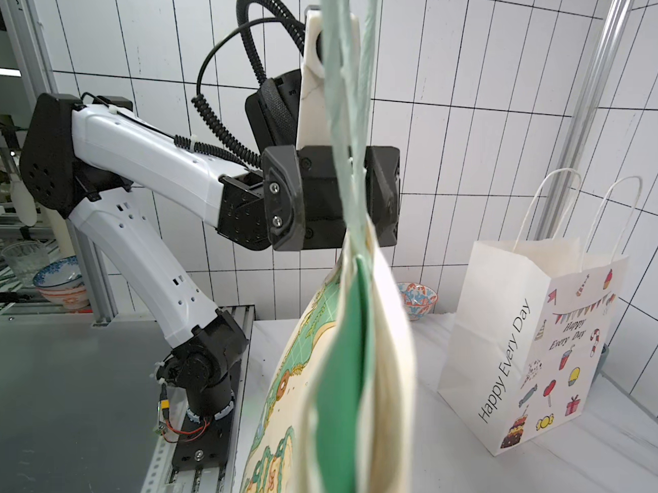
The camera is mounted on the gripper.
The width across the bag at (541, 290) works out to 23.1 cm.
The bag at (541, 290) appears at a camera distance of 40.4 cm.
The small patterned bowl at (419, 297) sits 81.0 cm from the camera.
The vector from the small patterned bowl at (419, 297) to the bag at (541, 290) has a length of 41.3 cm.
